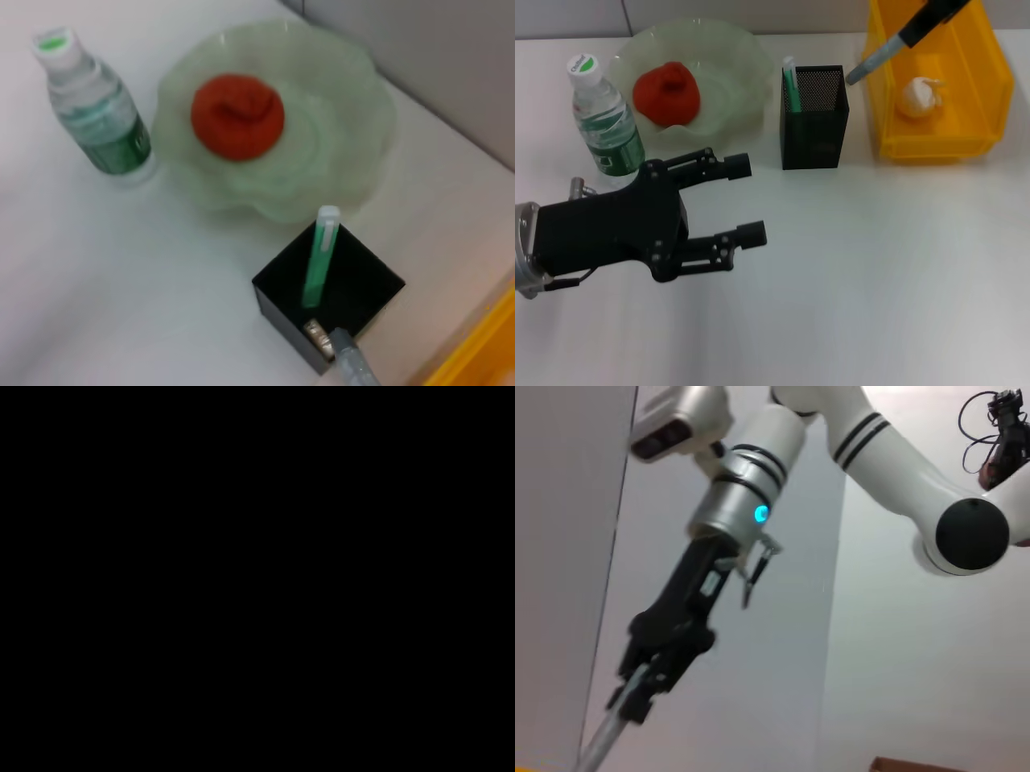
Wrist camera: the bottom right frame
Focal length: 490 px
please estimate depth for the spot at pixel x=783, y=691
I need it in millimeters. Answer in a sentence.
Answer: In camera coordinates, the spot at pixel x=783, y=691 has a depth of 821 millimeters.
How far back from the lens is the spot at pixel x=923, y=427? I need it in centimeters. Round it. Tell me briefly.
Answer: The spot at pixel x=923, y=427 sits 268 centimeters from the camera.
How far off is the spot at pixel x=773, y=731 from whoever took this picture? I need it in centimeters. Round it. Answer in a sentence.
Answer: The z-distance from the camera to the spot at pixel x=773, y=731 is 81 centimeters.
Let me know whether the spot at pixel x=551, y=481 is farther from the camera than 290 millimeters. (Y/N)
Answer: Y
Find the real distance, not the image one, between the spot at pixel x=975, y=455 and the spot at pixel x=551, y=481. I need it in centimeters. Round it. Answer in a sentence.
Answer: As the crow flies, the spot at pixel x=975, y=455 to the spot at pixel x=551, y=481 is 237 centimeters.
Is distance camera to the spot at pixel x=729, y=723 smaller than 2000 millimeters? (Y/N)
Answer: Y
